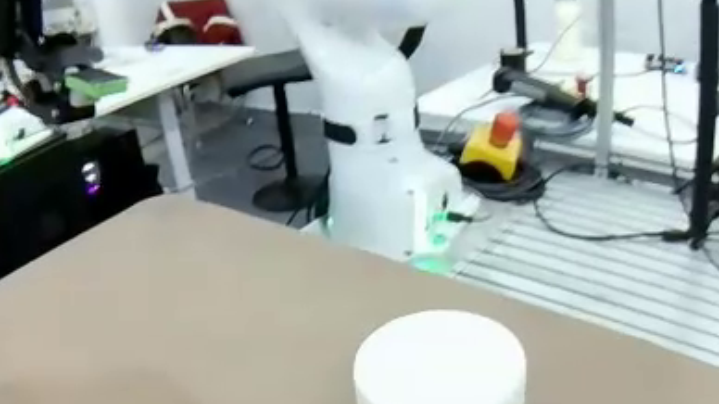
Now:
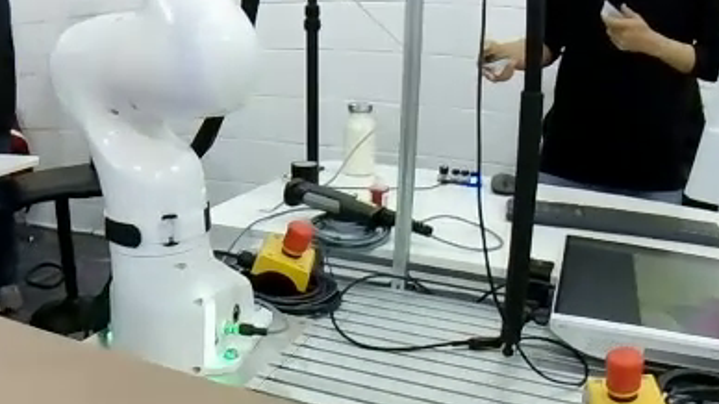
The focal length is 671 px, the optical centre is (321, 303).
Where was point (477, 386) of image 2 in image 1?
[664, 278]
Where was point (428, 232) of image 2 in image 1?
[630, 123]
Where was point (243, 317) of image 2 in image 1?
[451, 205]
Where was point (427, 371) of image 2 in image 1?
[620, 261]
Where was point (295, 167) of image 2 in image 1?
[503, 55]
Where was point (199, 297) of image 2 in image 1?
[410, 188]
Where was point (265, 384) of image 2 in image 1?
[470, 268]
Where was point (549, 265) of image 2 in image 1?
out of view
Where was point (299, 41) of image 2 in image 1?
out of view
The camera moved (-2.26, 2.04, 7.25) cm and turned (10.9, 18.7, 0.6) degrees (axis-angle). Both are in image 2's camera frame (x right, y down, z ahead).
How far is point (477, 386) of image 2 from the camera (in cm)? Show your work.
Match in image 1: (664, 278)
Lens distortion: too large to triangulate
Depth by eye ≈ 73.6 cm
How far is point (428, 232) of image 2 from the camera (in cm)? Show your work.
Match in image 1: (630, 123)
Lens distortion: too large to triangulate
Depth by eye ≈ 102.0 cm
